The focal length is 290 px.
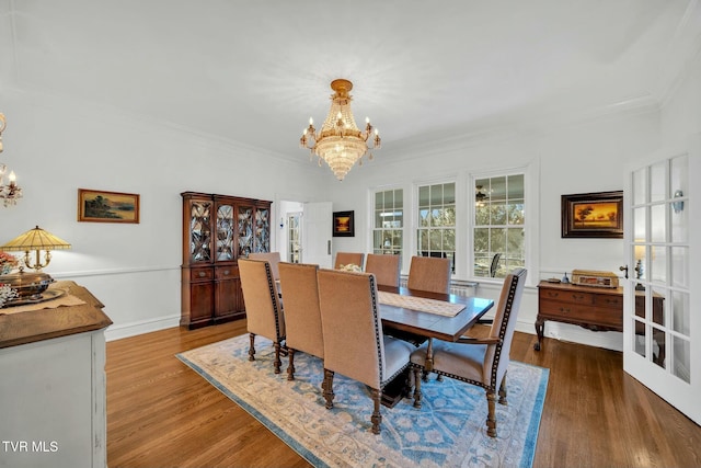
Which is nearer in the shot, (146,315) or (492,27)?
(492,27)

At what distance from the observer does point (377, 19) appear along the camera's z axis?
6.61 feet

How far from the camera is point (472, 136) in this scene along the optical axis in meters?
4.30

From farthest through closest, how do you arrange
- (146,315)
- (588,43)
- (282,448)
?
(146,315) > (588,43) > (282,448)

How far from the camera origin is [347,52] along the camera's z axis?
92.6 inches

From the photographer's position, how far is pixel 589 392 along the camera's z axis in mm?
2443

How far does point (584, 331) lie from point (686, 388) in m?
1.41

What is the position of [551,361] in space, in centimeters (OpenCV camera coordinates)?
(214, 135, 308)

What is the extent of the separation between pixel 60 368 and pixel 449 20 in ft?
9.62

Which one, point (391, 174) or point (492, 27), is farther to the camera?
point (391, 174)

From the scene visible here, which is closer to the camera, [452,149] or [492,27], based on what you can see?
[492,27]

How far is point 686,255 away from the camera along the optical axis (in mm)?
2262

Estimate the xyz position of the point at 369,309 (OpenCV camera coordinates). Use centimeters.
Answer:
(12, 49, 186)

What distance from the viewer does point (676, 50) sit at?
2309mm

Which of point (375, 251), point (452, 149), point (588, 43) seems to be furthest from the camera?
point (375, 251)

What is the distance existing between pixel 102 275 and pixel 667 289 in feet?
19.0

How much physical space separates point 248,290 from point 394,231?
3.13 metres

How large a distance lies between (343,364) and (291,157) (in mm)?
4332

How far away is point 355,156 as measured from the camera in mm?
2812

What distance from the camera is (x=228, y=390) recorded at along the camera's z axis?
8.09 feet

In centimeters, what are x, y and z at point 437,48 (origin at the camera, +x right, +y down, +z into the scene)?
(69, -148, 231)

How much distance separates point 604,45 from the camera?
228 centimetres

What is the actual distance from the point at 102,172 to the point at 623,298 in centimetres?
599
